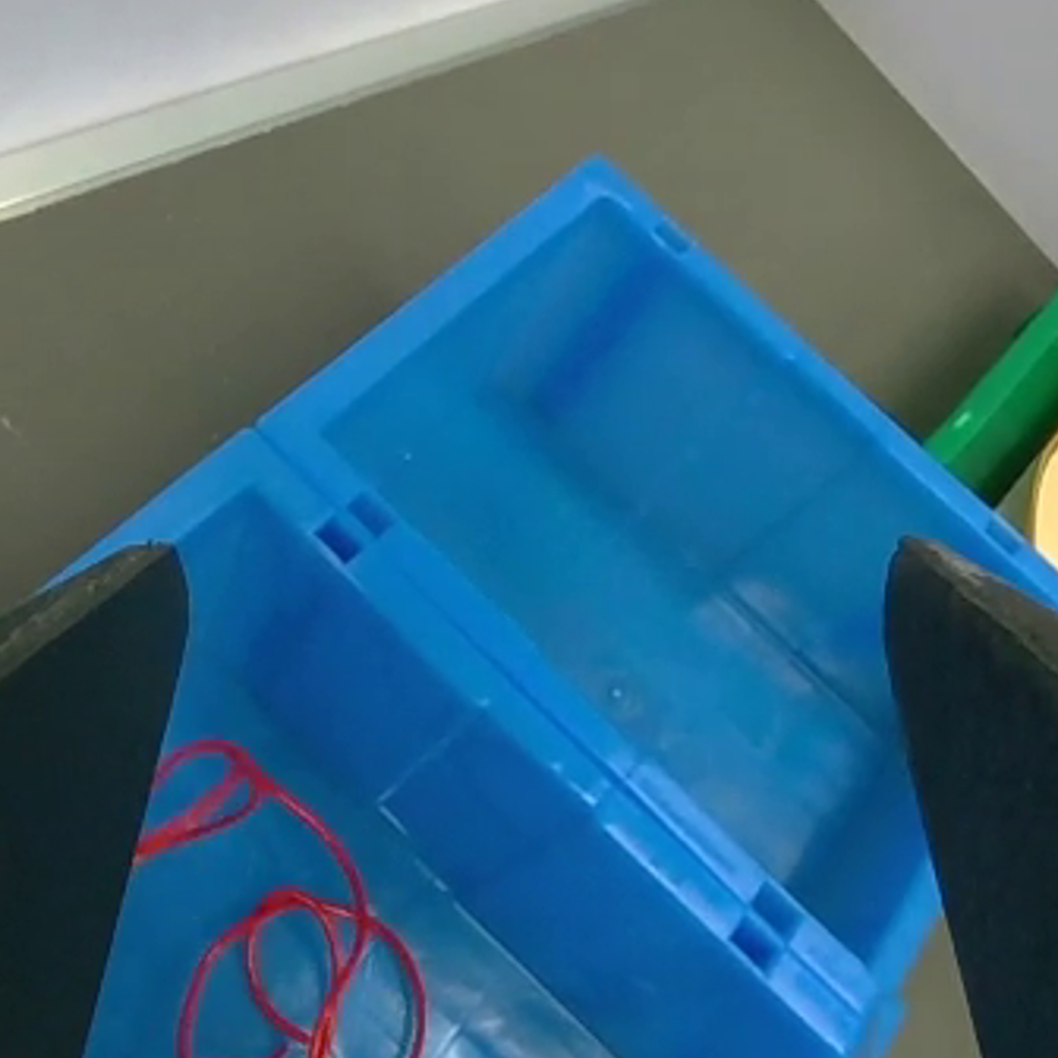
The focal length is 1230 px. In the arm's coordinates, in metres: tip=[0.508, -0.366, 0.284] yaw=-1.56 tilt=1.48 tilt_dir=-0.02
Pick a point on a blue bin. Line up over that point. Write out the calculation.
Blue bin: pixel (615, 1024)
Where the gripper would land: (238, 955)
Offset right in the picture: about 0.108 m
Offset up in the picture: about -0.014 m
Picture right, in the arm's axes = (cos(yaw), sin(yaw)) = (cos(-1.56), sin(-1.56)) = (0.011, -1.000)
Picture up, in the arm's axes = (-sin(yaw), cos(yaw)) = (1.000, 0.011)
Move = offset right * picture right + offset up * picture up = 0.108 * (0.011, -1.000) + (-0.014) * (1.000, 0.011) = (-0.013, -0.108) m
Target = tip + move = (0.508, -0.366) + (-0.013, -0.108) = (0.495, -0.474) m
Distance to move = sqrt((-0.013)^2 + (-0.108)^2) = 0.109 m
Lined up before moving (within 0.02 m)? 0.109 >= 0.02, so no
